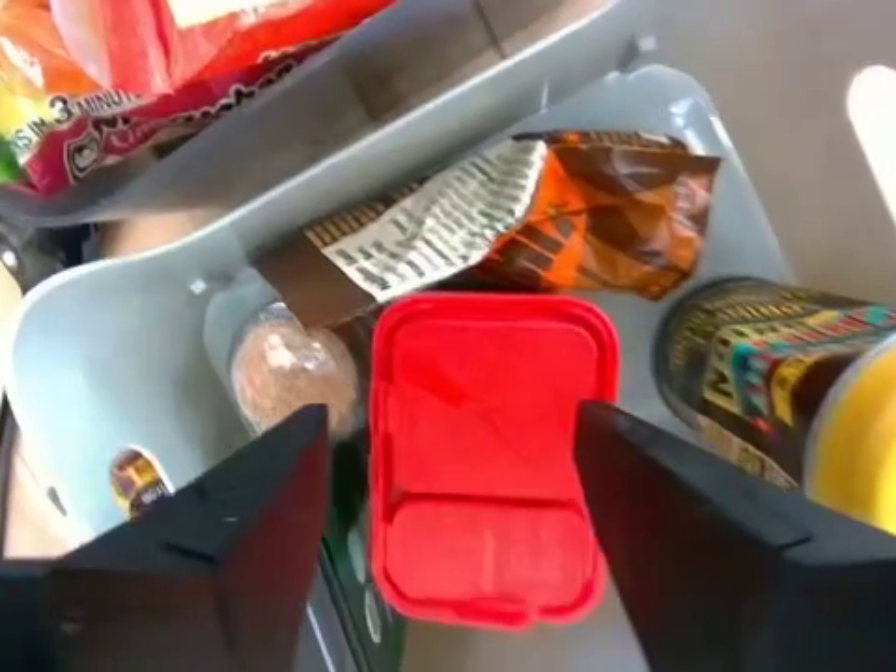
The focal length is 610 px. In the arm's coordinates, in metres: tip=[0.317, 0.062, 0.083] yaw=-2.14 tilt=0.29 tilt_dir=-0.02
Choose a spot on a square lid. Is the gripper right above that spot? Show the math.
Square lid: pixel (560, 430)
Going straight down, the gripper lands at: (465, 423)
Error right in the image: about 0.018 m
Error up in the image: about 0.000 m
Image right, in the arm's axes = (cos(yaw), sin(yaw)) = (cos(-2.14), sin(-2.14)) = (-0.539, -0.842)
Image up, in the arm's axes = (-sin(yaw), cos(yaw)) = (0.842, -0.539)
Move = error right * image right + error up * image up = 0.018 * (-0.539, -0.842) + 0.000 * (0.842, -0.539) = (-0.010, -0.015) m
New position = tip + move = (0.317, 0.062) + (-0.010, -0.015) = (0.307, 0.047) m
Distance to move = sqrt((-0.010)^2 + (-0.015)^2) = 0.018 m
Lined up (within 0.02 m)? 0.018 < 0.02, so yes
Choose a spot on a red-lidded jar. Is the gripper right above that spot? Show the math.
Red-lidded jar: pixel (486, 450)
Going straight down, the gripper lands at: (465, 423)
Error right in the image: about 0.004 m
Error up in the image: about -0.005 m
Image right, in the arm's axes = (cos(yaw), sin(yaw)) = (cos(-2.14), sin(-2.14)) = (-0.539, -0.842)
Image up, in the arm's axes = (-sin(yaw), cos(yaw)) = (0.842, -0.539)
Move = error right * image right + error up * image up = 0.004 * (-0.539, -0.842) + (-0.005) * (0.842, -0.539) = (-0.006, -0.001) m
New position = tip + move = (0.317, 0.062) + (-0.006, -0.001) = (0.311, 0.061) m
Distance to move = sqrt((-0.006)^2 + (-0.001)^2) = 0.006 m
Lined up (within 0.02 m)? 0.006 < 0.02, so yes
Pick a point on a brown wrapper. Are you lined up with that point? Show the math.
Brown wrapper: pixel (560, 208)
Going straight down, the gripper lands at: (465, 423)
Error right in the image: about 0.021 m
Error up in the image: about 0.045 m
Image right, in the arm's axes = (cos(yaw), sin(yaw)) = (cos(-2.14), sin(-2.14)) = (-0.539, -0.842)
Image up, in the arm's axes = (-sin(yaw), cos(yaw)) = (0.842, -0.539)
Move = error right * image right + error up * image up = 0.021 * (-0.539, -0.842) + 0.045 * (0.842, -0.539) = (0.027, -0.042) m
New position = tip + move = (0.317, 0.062) + (0.027, -0.042) = (0.344, 0.020) m
Distance to move = sqrt(0.027^2 + (-0.042)^2) = 0.050 m
Lined up (within 0.02 m)? 0.050 >= 0.02, so no
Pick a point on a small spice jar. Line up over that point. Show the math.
Small spice jar: pixel (280, 374)
Going straight down, the gripper lands at: (465, 423)
Error right in the image: about -0.045 m
Error up in the image: about 0.005 m
Image right, in the arm's axes = (cos(yaw), sin(yaw)) = (cos(-2.14), sin(-2.14)) = (-0.539, -0.842)
Image up, in the arm's axes = (-sin(yaw), cos(yaw)) = (0.842, -0.539)
Move = error right * image right + error up * image up = -0.045 * (-0.539, -0.842) + 0.005 * (0.842, -0.539) = (0.028, 0.035) m
New position = tip + move = (0.317, 0.062) + (0.028, 0.035) = (0.345, 0.097) m
Distance to move = sqrt(0.028^2 + 0.035^2) = 0.045 m
Lined up before moving (within 0.02 m)? 0.045 >= 0.02, so no
